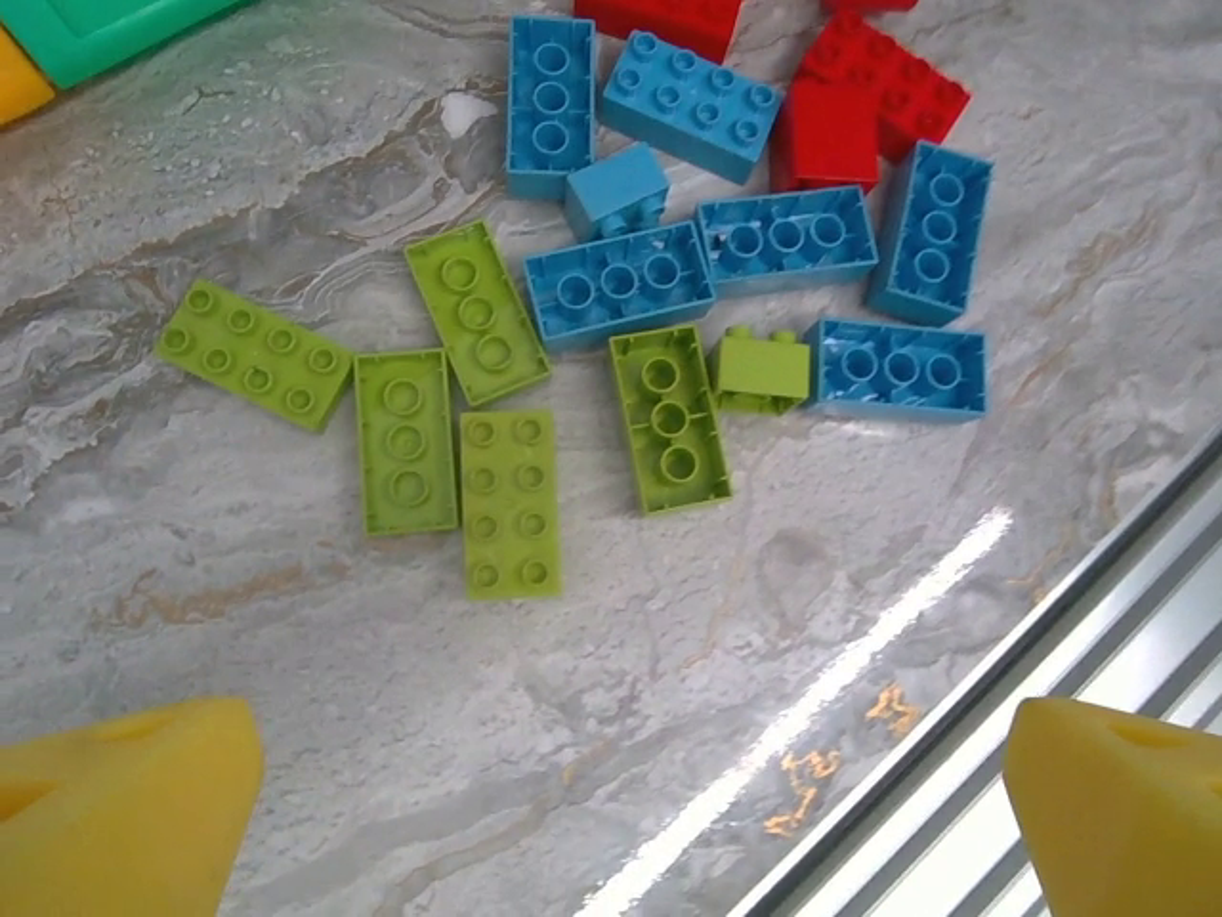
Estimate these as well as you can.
Robot gripper fingers open to 1.6 cm: is the lime green lego at (222, 339) too wide to fit between them? Reply YES or NO. YES
Toward which side of the frame must the lime green lego at (222, 339) be moved to get to the square lime green plastic brick at (510, 511)? Say left or right. right
Toward which side of the frame must the small light blue lego at (680, 104) be moved to get to the lime green lego at (222, 339)? Say left or right. left
From this view, does the small light blue lego at (680, 104) appear narrower than 2 cm? Reply YES or NO. NO
